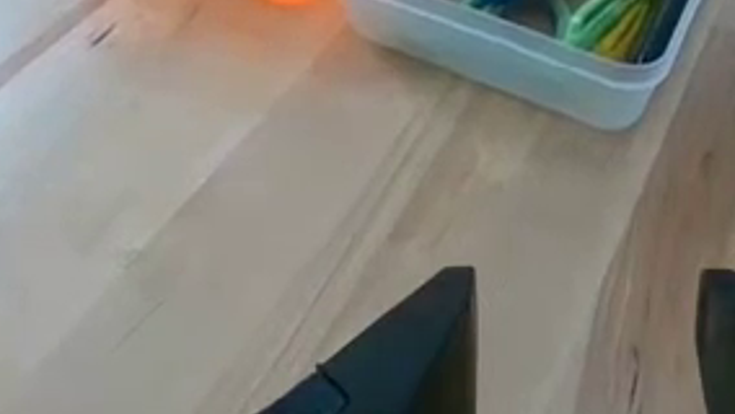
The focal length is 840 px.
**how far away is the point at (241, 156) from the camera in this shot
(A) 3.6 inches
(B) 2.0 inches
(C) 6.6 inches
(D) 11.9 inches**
D

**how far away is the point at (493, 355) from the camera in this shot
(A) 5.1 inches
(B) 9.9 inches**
B

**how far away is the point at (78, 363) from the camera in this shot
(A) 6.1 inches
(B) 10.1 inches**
B

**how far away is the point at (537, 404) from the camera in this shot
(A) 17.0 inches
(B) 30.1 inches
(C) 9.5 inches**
C

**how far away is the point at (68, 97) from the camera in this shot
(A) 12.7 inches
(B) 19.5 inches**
A

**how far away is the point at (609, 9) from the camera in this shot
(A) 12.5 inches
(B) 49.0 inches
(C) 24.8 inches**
A

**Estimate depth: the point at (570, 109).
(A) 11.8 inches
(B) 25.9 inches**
A

